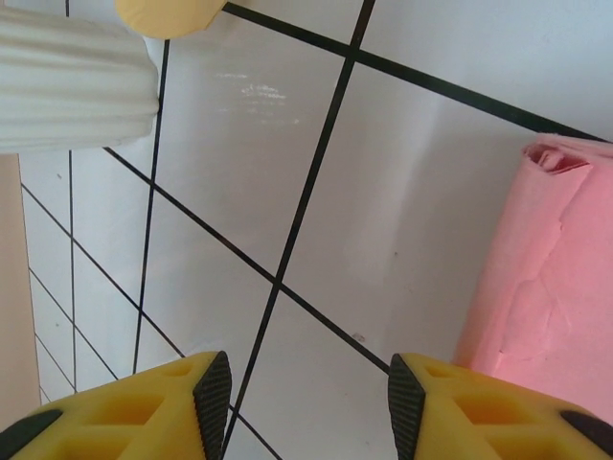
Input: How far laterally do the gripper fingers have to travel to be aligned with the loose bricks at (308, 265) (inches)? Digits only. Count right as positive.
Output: Not in view
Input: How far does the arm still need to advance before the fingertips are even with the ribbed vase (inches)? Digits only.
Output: 3.9
